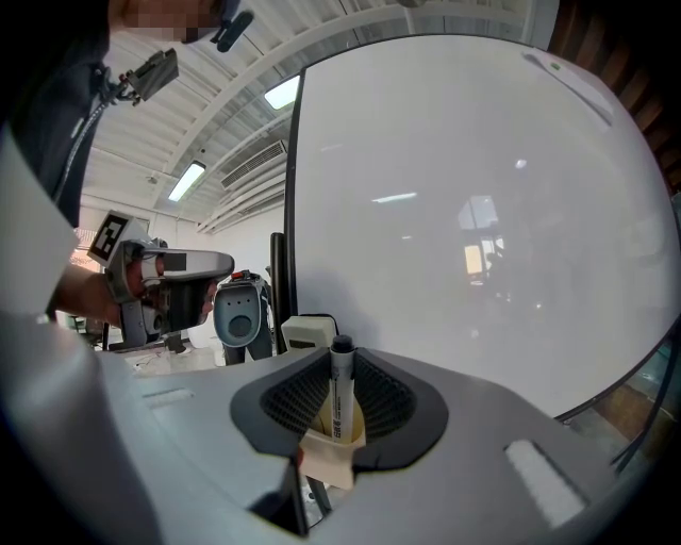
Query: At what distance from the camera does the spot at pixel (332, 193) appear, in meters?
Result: 0.213 m.
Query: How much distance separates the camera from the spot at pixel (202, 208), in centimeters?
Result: 284.8 cm.
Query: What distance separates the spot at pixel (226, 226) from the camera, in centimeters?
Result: 356.9 cm.
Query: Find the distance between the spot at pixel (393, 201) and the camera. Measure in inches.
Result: 7.3 in.
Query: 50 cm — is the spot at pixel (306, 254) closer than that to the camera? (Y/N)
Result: Y.
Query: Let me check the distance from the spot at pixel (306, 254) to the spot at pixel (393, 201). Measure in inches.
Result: 5.3 in.
